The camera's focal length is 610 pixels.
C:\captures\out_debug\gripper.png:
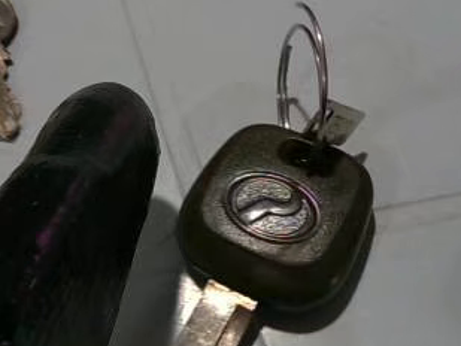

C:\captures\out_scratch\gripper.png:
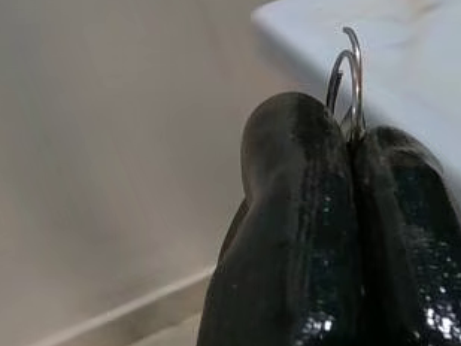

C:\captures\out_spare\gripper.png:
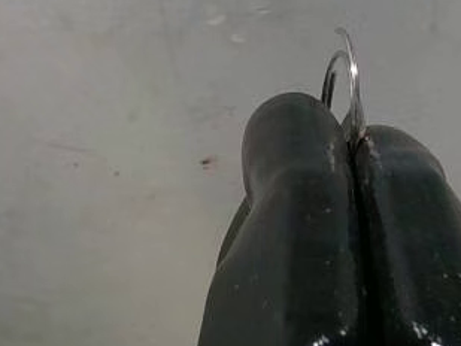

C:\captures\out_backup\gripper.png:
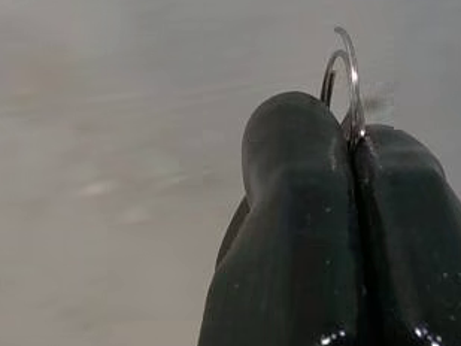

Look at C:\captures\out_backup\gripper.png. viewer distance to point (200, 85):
29.2 cm
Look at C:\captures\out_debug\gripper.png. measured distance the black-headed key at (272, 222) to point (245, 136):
2.0 cm
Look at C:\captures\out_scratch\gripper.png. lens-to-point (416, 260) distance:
6.2 cm
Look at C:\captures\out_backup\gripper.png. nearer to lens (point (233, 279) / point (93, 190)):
point (233, 279)
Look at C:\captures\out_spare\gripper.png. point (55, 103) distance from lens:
57.8 cm
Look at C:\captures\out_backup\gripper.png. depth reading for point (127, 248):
34.8 cm
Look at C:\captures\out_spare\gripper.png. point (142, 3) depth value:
52.3 cm
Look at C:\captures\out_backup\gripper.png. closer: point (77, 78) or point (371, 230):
point (371, 230)
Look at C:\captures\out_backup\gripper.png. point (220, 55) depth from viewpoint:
28.2 cm
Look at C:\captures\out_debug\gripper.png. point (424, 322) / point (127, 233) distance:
5.8 cm
